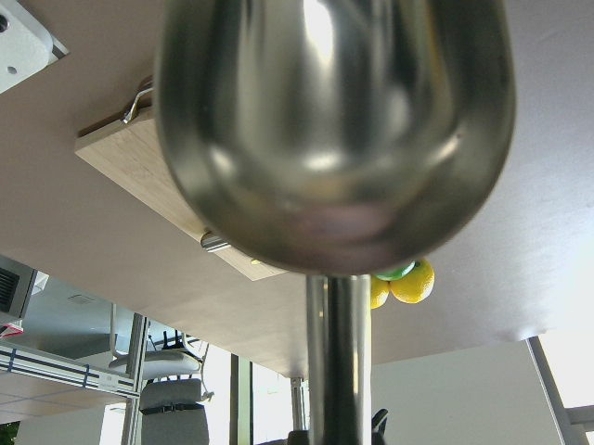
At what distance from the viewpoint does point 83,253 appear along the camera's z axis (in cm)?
57.1

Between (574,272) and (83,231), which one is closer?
(83,231)

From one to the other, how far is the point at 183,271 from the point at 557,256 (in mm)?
579

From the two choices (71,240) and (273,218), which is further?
(71,240)

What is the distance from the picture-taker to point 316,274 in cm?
10.1

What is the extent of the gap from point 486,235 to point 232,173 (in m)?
0.582

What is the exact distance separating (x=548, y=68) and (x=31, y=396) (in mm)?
1538

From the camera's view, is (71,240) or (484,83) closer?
(484,83)

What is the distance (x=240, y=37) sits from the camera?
0.088 m

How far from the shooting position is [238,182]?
9.6 centimetres

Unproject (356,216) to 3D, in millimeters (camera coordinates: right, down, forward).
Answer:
(14, -1, 100)

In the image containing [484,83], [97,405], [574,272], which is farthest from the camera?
[97,405]

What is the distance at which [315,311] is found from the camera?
4.10 inches

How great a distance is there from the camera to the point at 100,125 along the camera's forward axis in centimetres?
39.0

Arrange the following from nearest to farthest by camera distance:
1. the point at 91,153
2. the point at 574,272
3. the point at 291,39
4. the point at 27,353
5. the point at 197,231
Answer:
1. the point at 291,39
2. the point at 91,153
3. the point at 197,231
4. the point at 574,272
5. the point at 27,353

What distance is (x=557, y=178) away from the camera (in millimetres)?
502

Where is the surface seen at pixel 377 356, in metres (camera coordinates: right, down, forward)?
(0.201, 0.344, 1.090)

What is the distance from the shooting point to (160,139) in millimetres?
107

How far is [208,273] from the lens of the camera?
642mm

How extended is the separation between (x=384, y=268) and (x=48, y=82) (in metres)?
0.354

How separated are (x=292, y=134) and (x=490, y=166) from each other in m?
0.058

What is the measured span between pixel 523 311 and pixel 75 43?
0.900 meters

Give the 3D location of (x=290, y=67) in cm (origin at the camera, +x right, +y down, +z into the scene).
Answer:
(-0.1, -3.2, 8.8)
